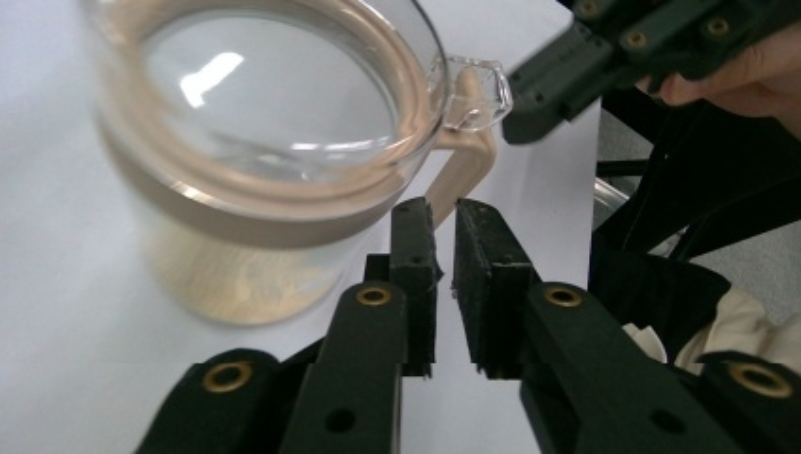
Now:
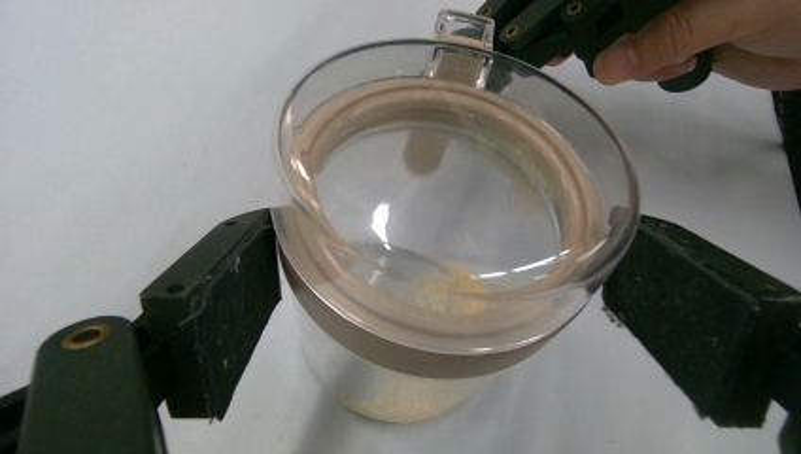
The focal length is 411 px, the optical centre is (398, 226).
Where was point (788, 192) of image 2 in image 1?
[593, 126]
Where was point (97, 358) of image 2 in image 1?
on the gripper
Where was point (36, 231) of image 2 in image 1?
out of view
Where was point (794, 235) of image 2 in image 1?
[587, 156]
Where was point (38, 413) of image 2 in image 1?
on the gripper
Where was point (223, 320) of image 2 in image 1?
on the gripper
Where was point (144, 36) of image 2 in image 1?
out of view
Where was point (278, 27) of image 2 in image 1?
out of view
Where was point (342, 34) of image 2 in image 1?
out of view
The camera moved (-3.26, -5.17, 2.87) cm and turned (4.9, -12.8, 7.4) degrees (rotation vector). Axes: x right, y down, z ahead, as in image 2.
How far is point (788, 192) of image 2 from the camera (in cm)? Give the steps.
Match in image 1: (593, 126)
Lens distortion: small
With the camera's turn undone = (593, 126) rotated by (-4.9, 12.8, -7.4) degrees = (700, 118)
Shift in x = 700 − 788 = -88 px
Pixels from centre = 700 − 398 = 302 px
Depth = (focal length × move right − pixels from centre × move ahead) / shift = (411 × (-3.26) − 302 × 2.87) / (-88) = (-1339.86 − 866.74) / (-88) = -2206.6 / (-88) = 25.1 cm
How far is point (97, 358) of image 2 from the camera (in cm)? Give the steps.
Match in image 1: it moves with the camera, so can't triangulate
Depth by eye ≈ 5.7 cm
